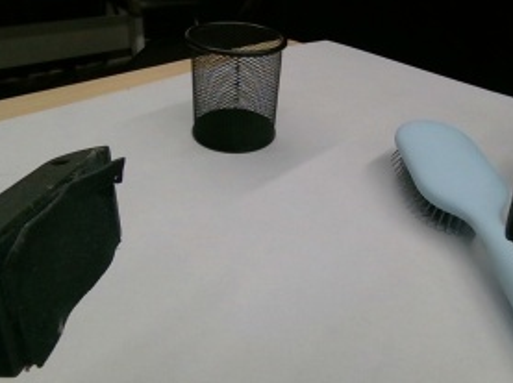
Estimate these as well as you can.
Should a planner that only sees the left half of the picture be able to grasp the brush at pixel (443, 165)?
No.
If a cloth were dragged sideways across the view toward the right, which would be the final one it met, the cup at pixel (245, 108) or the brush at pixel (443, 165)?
The brush.
